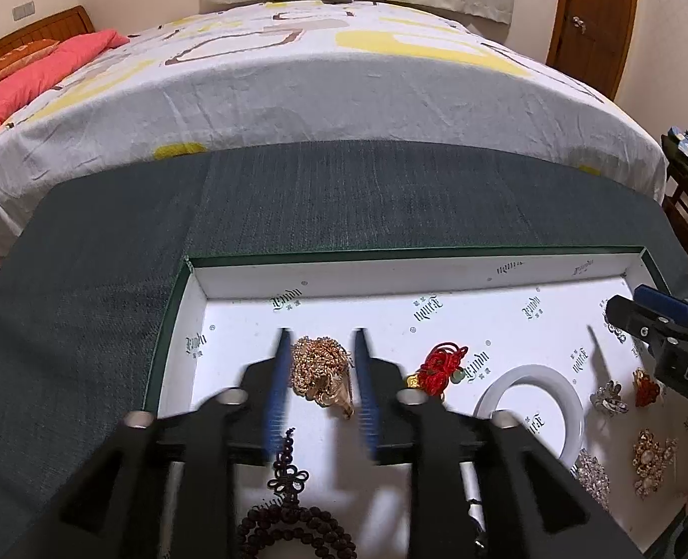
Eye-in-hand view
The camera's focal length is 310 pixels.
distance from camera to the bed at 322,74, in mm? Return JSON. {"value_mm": 273}
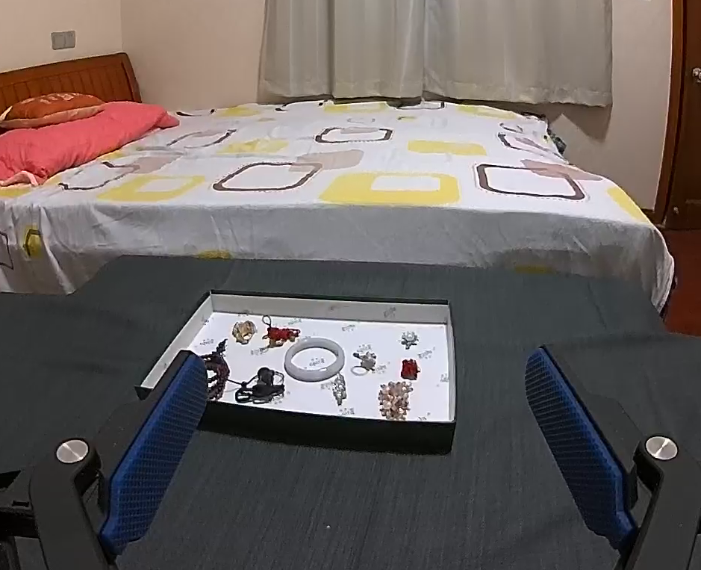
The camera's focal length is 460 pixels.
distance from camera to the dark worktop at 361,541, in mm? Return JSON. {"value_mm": 325}
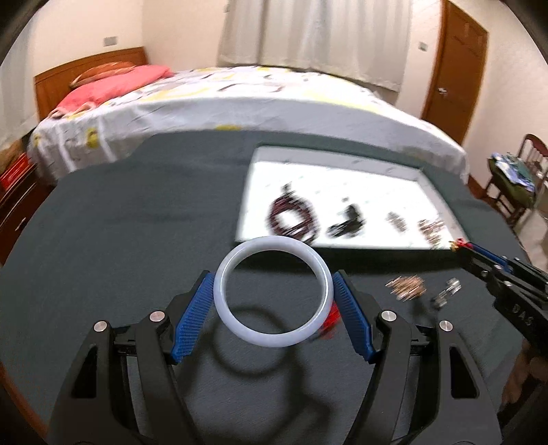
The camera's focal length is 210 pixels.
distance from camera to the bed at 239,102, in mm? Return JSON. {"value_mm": 501}
